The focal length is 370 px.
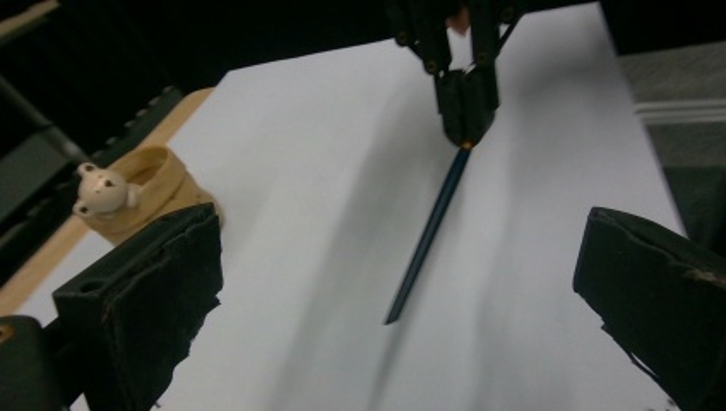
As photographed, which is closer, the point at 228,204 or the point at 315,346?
the point at 315,346

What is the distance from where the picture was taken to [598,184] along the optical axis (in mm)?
244

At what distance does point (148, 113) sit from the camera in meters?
2.327

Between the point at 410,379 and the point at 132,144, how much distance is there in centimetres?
240.3

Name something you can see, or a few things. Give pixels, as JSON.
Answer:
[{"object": "slim dark-blue pencil", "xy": [428, 232]}]

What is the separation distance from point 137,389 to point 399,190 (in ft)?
0.803

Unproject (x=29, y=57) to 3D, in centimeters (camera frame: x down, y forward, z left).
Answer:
(-71.8, 178.8, 161.1)

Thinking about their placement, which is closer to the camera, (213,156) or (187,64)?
(213,156)

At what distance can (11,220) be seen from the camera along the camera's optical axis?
1.732m

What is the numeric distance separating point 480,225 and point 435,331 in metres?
0.080

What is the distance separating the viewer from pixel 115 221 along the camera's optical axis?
252 mm

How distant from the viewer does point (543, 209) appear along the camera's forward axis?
0.795ft

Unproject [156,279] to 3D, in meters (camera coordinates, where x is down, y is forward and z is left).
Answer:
(0.013, 0.067, 0.037)

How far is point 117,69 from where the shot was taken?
2.175 m

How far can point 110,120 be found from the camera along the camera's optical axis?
2142 mm

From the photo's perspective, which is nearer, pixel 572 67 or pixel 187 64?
pixel 572 67

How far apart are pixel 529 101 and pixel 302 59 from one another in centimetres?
33.3

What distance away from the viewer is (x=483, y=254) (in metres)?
0.233
